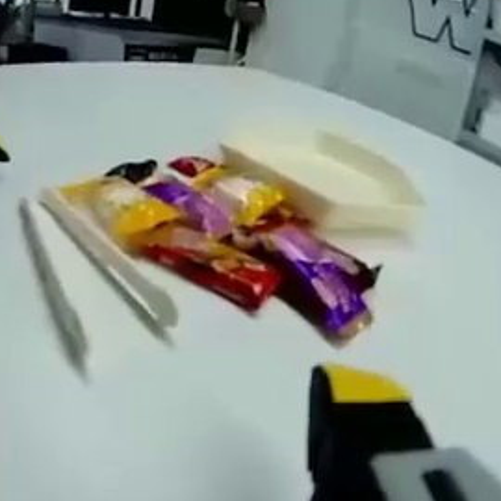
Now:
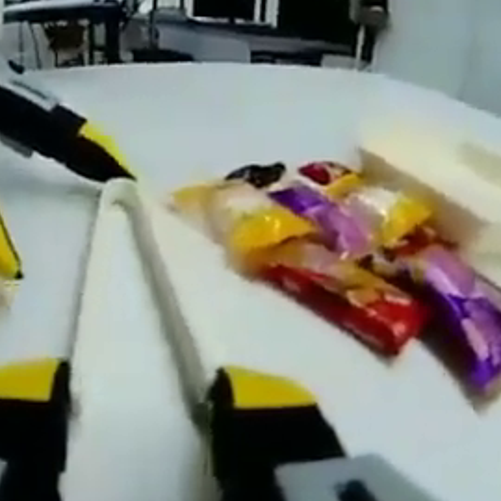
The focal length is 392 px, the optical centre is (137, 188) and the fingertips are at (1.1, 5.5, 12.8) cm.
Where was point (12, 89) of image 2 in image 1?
out of view
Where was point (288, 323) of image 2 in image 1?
[166, 289]
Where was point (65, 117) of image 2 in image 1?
out of view
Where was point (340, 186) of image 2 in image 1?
[205, 178]
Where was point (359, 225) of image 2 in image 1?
[221, 209]
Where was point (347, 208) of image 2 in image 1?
[211, 196]
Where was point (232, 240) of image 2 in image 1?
[115, 226]
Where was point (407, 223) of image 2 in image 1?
[263, 206]
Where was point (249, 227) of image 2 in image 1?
[128, 215]
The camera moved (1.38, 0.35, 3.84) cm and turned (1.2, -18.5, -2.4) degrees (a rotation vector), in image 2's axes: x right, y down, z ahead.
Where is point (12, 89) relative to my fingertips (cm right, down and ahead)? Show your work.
Match in image 1: out of view, so can't triangulate
Depth ≈ 22.6 cm
Right of the camera ≈ -7.7 cm
Down from the camera ≈ -6.0 cm
From the fingertips = (right, down, depth) − fingertips = (-7.7, -6.0, 22.6) − (1.1, 5.5, 12.8) = (-8.8, -11.5, 9.8) cm
Between the fingers? no
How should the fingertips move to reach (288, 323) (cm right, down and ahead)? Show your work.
Match in image 1: (166, 289)
Lens distortion: too large to triangulate
Depth ≈ 14.4 cm
Right of the camera ≈ 6.1 cm
Down from the camera ≈ 5.5 cm
From the fingertips = (right, down, depth) − fingertips = (6.1, 5.5, 14.4) − (1.1, 5.5, 12.8) = (5.0, 0.0, 1.6) cm
Between the fingers? no
